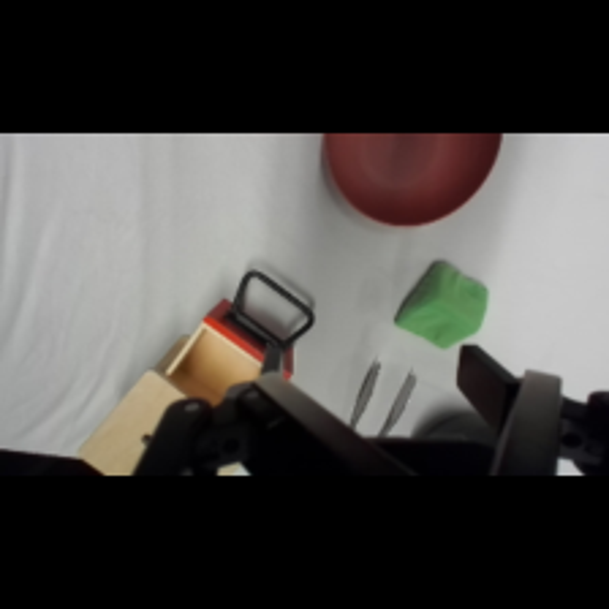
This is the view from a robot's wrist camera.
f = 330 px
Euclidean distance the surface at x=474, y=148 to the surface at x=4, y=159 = 55.0 cm
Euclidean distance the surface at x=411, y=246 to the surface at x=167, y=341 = 35.2 cm
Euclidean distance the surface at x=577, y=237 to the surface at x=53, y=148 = 64.5 cm
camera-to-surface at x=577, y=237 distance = 40.2 cm
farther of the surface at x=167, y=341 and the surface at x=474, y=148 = the surface at x=167, y=341
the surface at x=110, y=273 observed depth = 43.5 cm
